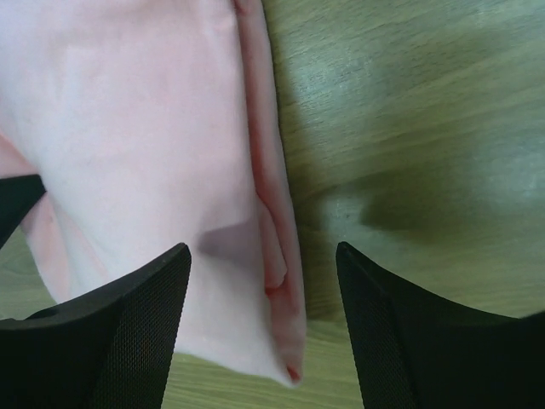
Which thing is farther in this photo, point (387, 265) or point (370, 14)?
point (387, 265)

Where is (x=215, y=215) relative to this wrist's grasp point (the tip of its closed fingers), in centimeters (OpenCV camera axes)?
(-2.2, -1.5, 1.1)

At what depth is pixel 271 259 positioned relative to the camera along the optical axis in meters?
0.169

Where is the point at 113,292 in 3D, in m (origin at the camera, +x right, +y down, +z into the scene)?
(-0.044, 0.024, 0.091)

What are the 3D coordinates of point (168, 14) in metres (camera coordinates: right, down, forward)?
(-0.047, -0.084, 0.144)

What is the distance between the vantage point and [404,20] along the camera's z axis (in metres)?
0.131

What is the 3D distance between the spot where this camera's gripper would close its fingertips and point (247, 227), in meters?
0.014

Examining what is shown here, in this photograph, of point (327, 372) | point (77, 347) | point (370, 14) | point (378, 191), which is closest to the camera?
point (77, 347)

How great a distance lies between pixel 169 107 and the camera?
0.159m

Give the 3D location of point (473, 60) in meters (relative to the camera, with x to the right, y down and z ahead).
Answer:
(0.075, -0.055, 0.125)

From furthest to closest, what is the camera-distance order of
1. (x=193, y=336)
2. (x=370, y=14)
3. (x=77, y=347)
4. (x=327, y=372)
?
(x=327, y=372), (x=193, y=336), (x=370, y=14), (x=77, y=347)

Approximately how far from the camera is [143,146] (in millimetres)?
172

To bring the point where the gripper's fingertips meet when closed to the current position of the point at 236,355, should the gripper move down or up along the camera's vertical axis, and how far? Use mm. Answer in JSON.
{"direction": "down", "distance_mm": 58}

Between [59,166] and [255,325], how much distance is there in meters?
0.157

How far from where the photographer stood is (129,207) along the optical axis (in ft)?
0.615

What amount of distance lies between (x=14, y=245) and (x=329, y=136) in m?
0.365

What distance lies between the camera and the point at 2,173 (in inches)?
9.51

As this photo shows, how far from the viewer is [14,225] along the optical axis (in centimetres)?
24.4

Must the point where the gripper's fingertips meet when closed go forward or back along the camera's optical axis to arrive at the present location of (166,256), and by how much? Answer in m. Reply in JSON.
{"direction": "back", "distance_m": 0.024}

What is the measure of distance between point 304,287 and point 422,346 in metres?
0.139

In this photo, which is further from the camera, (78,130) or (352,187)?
(78,130)

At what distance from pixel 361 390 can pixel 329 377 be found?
0.119m

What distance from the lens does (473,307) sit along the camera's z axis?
0.158 meters

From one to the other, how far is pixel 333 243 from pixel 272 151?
0.196 feet

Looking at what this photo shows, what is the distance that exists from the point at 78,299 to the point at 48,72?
16.5cm

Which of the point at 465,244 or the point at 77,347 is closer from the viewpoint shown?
the point at 77,347

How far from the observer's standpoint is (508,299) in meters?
0.150
